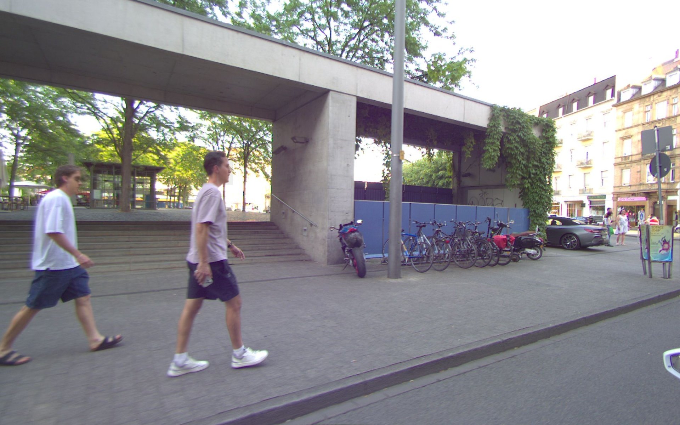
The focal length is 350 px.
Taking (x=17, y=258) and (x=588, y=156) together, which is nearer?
(x=17, y=258)

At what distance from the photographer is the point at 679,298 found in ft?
21.5

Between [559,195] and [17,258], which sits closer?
[17,258]

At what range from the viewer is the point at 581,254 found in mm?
12564

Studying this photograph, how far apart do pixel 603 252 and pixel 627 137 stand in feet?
143

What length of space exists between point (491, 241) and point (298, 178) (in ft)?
17.9

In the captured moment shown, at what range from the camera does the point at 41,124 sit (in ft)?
100

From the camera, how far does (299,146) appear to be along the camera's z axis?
32.5 ft

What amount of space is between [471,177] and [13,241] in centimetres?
1573

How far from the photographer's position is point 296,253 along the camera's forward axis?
9224mm

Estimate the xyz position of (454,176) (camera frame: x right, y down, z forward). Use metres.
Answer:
(5.34, -1.75, 16.65)

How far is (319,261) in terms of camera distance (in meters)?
8.71

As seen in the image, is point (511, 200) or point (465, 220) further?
point (511, 200)

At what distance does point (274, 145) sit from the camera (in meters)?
11.0

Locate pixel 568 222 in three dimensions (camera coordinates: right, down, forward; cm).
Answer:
(981, 32, 1512)

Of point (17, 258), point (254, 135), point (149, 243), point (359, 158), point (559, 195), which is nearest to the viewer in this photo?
point (17, 258)

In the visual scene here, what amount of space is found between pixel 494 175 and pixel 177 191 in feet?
47.5

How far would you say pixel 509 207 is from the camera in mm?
12980

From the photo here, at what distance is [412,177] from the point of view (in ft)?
125

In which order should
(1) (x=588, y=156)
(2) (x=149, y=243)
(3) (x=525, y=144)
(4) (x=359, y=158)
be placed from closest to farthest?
(2) (x=149, y=243)
(4) (x=359, y=158)
(3) (x=525, y=144)
(1) (x=588, y=156)

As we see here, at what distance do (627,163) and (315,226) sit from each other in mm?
52968

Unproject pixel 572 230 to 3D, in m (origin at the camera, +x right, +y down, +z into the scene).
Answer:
(9.80, 0.64, 14.86)

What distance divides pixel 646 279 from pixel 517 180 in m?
7.20
